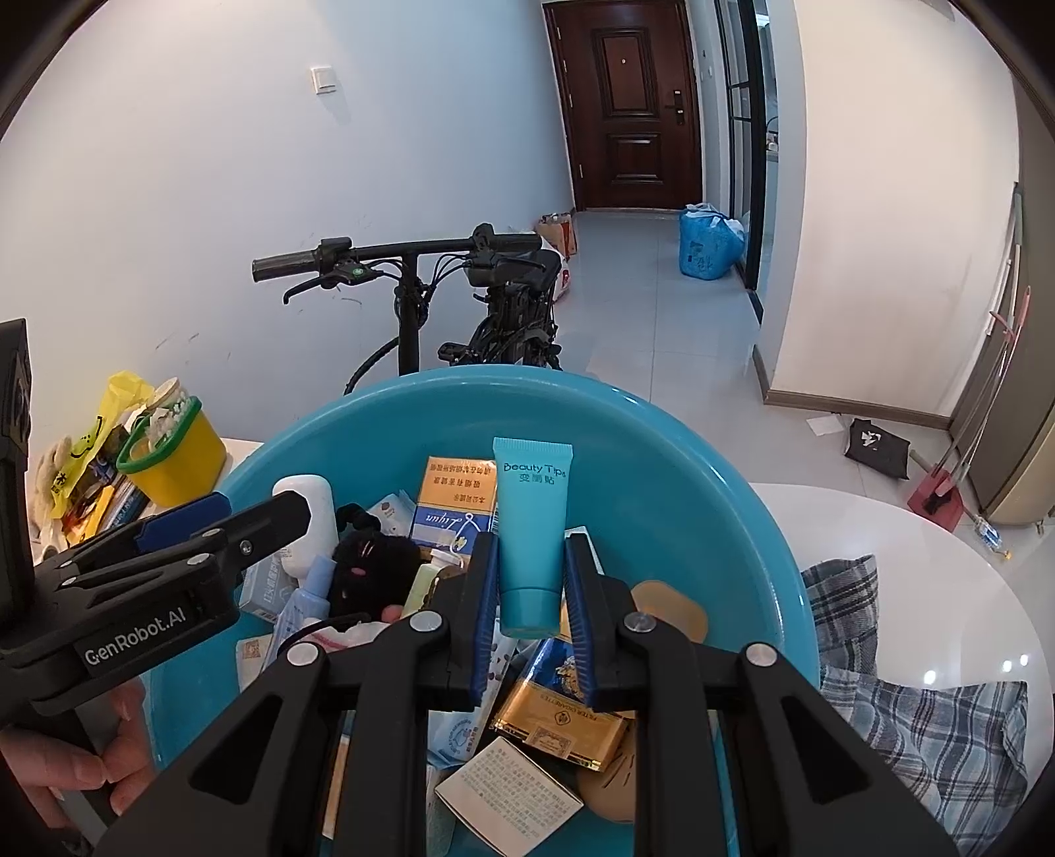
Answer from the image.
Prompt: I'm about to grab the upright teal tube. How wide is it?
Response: Side to side, the width of the upright teal tube is about 0.019 m.

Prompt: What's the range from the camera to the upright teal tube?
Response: The upright teal tube has a depth from the camera of 0.118 m.

